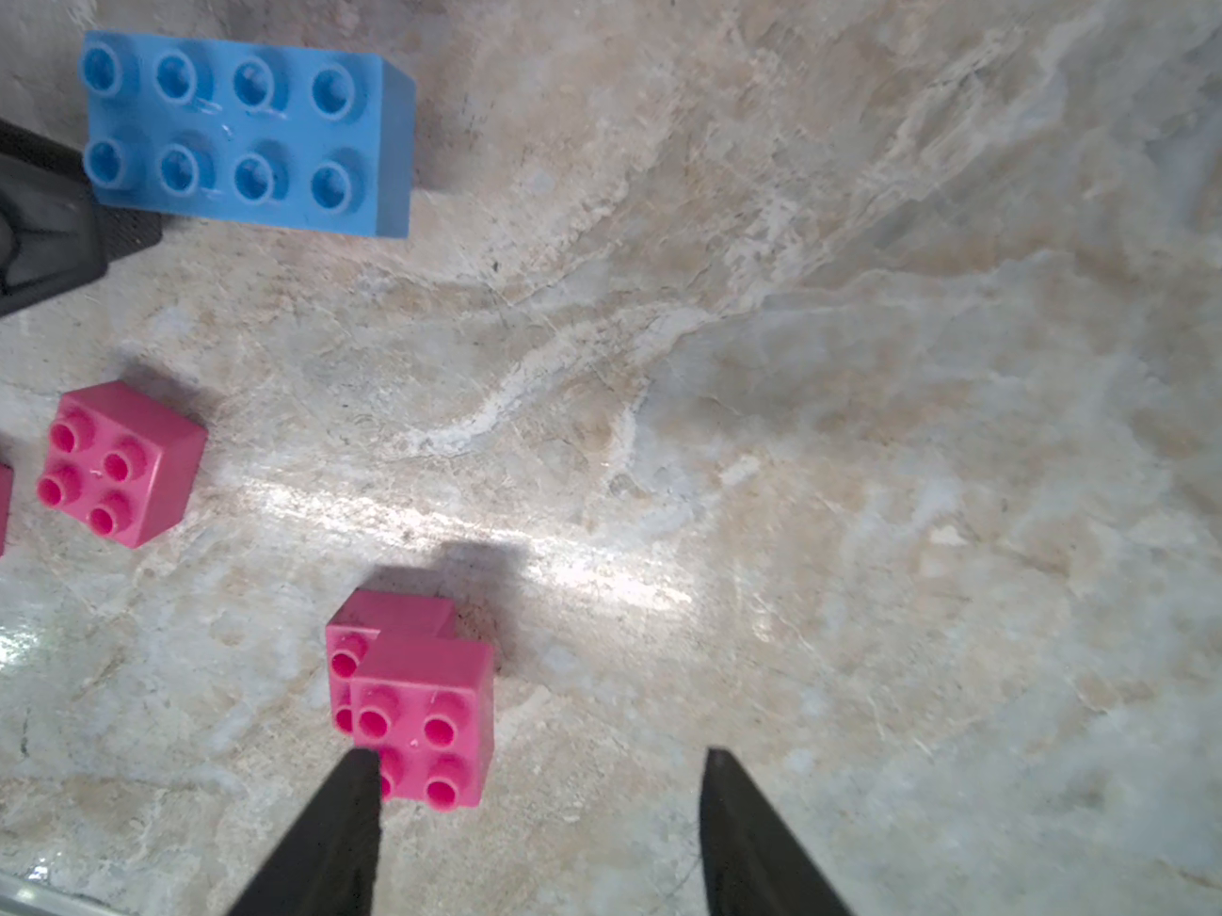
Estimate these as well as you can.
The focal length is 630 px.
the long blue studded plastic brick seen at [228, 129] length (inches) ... 2.6
